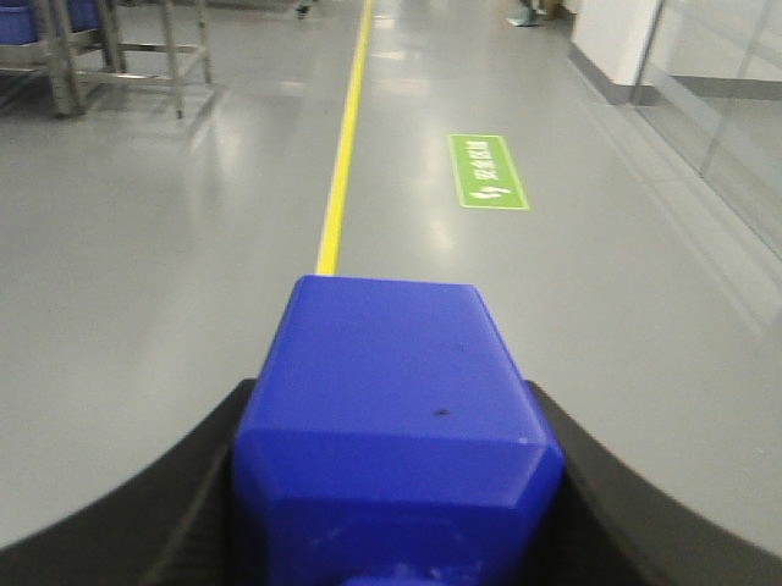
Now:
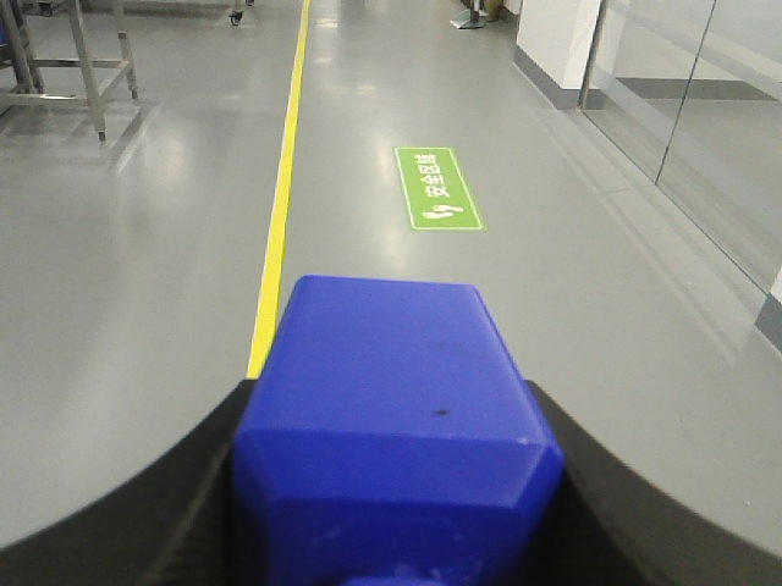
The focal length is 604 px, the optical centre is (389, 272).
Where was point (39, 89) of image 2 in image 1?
[125, 70]
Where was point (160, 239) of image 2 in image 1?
[231, 206]
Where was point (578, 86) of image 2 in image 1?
[631, 82]
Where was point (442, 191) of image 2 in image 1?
[491, 174]
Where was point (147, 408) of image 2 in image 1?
[219, 343]
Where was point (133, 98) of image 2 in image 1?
[207, 82]
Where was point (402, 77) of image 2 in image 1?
[458, 70]
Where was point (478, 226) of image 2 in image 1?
[523, 206]
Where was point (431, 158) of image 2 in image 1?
[482, 144]
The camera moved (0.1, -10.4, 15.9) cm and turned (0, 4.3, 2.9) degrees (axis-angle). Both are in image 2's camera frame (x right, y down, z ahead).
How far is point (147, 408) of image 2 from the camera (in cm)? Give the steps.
Same point in image 1: (219, 343)
Lens distortion: small
With the camera's turn undone = (219, 343) rotated by (0, -4.3, -2.9) degrees = (173, 355)
Shift in y = 355 − 408 = -53 px
Pixels from centre = 355 − 272 = 83 px
Depth = (focal length × move down − pixels from centre × move ahead) / shift = (604 × (-10.4) − 83 × 15.9) / (-53) = (-6281.6 − 1319.7) / (-53) = -7601.3 / (-53) = 143.4 cm
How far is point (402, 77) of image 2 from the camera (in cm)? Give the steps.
Same point in image 1: (458, 70)
Lens distortion: small
With the camera's turn undone = (458, 70) rotated by (0, -4.3, -2.9) degrees = (402, 69)
Shift in y = 69 − 77 = -8 px, too small to triangulate
Depth by eye ≈ 369.1 cm
